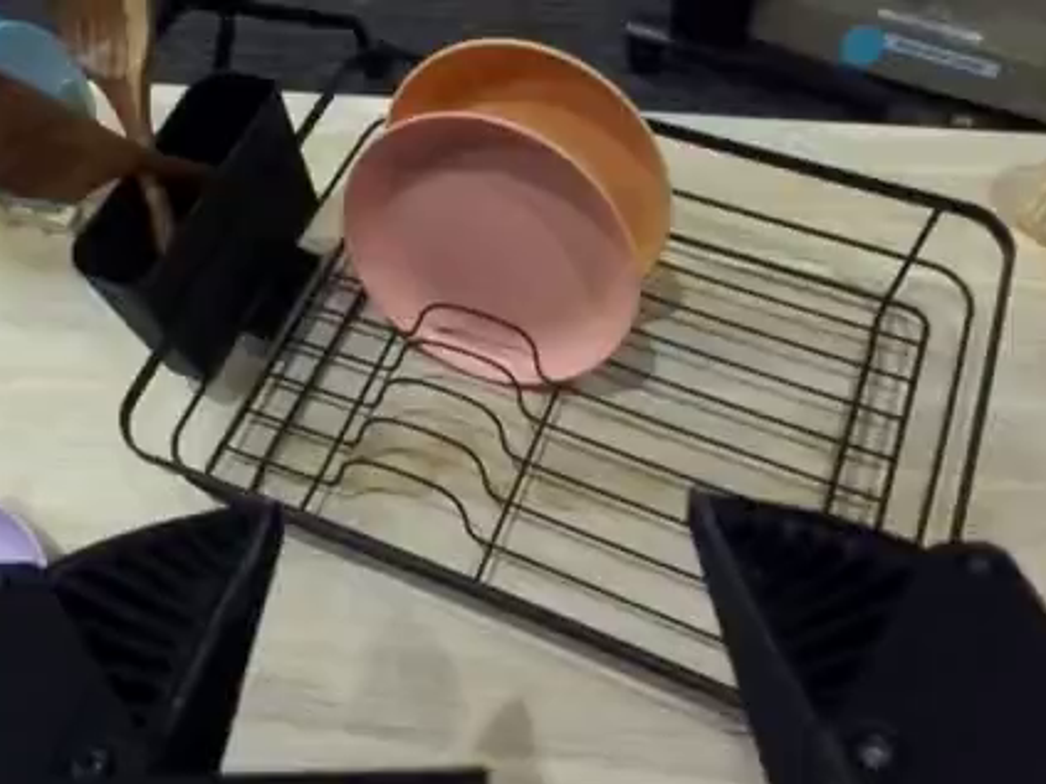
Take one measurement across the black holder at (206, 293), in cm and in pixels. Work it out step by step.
Real size ≈ 15.1 cm
Edge pixels: (139, 334), (293, 128)
Apparent size = √((293 - 139)² + (334 - 128)²) = 257 px
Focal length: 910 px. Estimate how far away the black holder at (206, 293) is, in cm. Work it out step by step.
Depth = focal length · real size / apparent size = 910 · 15.1 / 257 = 53.5 cm
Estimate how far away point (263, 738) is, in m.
0.479
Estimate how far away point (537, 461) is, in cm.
54.0
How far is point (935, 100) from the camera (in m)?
1.839
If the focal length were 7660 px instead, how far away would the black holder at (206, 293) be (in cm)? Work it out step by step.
Depth = focal length · real size / apparent size = 7660 · 15.1 / 257 = 450.1 cm
